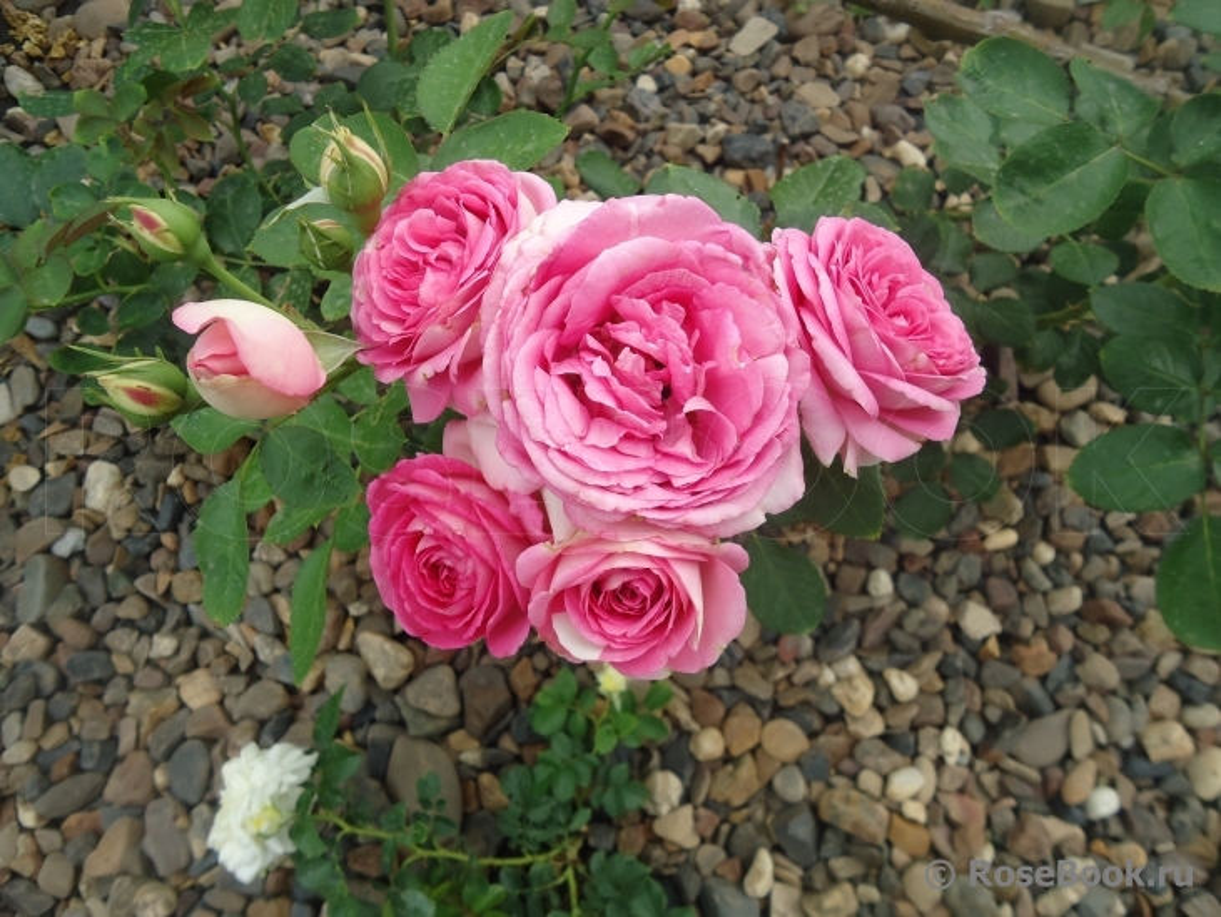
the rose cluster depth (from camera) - 26.8 centimetres
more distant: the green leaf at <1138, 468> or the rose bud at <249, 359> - the green leaf
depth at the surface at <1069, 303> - 53.0 centimetres
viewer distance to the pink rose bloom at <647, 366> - 27.6 centimetres
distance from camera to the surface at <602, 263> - 26.7 centimetres
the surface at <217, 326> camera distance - 29.2 centimetres
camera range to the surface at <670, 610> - 28.8 centimetres
